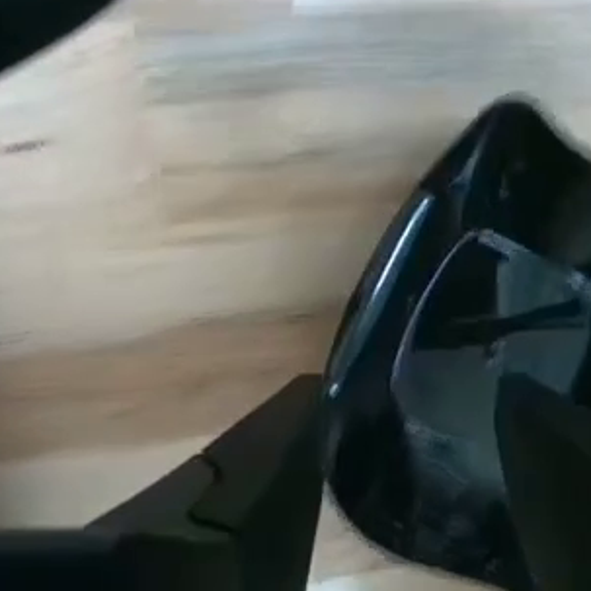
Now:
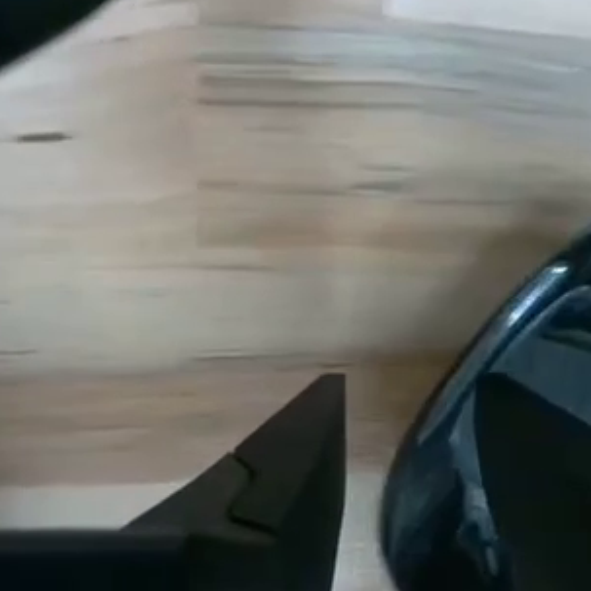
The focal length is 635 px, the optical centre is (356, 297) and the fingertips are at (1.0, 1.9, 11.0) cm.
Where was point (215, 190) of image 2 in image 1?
[175, 175]
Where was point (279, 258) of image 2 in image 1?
[238, 228]
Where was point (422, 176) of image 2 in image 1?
[348, 142]
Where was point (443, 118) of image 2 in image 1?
[357, 90]
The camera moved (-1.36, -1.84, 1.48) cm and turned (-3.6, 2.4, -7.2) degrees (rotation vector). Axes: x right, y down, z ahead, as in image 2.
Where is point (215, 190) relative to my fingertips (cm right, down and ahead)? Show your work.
In image 1: (175, 175)
Lens distortion: small
Without the rotation = (175, 175) rotated by (3.6, -2.4, 7.2) degrees = (163, 107)
Parallax in y = 107 - 190 = -83 px
Pixels from centre = 107 - 297 = -190 px
Depth = (focal length * move down - pixels from centre * move ahead) / parallax = (635 * (-1.84) - (-190) * 1.48) / (-83) = (-1168.4 - (-281.2)) / (-83) = -887.2 / (-83) = 10.7 cm
Right of the camera = (x - centre x) * depth / focal length = (215 - 356) * 10.7 / 635 = -2.4 cm
Down from the camera = (y - centre y) * depth / focal length = (190 - 297) * 10.7 / 635 = -1.8 cm
Offset = (right, down, depth) - fingertips = (-2.4, -1.8, 10.7) - (1.0, 1.9, 11.0) = (-3.4, -3.7, -0.3) cm
Would the fingertips close on that exact spot? no
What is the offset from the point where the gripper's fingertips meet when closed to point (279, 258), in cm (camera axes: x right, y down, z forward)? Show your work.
In image 1: (238, 228)
Lens distortion: small
Without the rotation = (238, 228) rotated by (3.6, -2.4, 7.2) degrees = (221, 170)
Parallax in y = 170 - 258 = -88 px
Pixels from centre = 170 - 297 = -127 px
Depth = (focal length * move down - pixels from centre * move ahead) / parallax = (635 * (-1.84) - (-127) * 1.48) / (-88) = (-1168.4 - (-187.96)) / (-88) = -980.44 / (-88) = 11.1 cm
Right of the camera = (x - centre x) * depth / focal length = (279 - 356) * 11.1 / 635 = -1.3 cm
Down from the camera = (y - centre y) * depth / focal length = (258 - 297) * 11.1 / 635 = -0.7 cm
Offset = (right, down, depth) - fingertips = (-1.3, -0.7, 11.1) - (1.0, 1.9, 11.0) = (-2.3, -2.6, 0.1) cm
Would the fingertips close on that exact spot? no
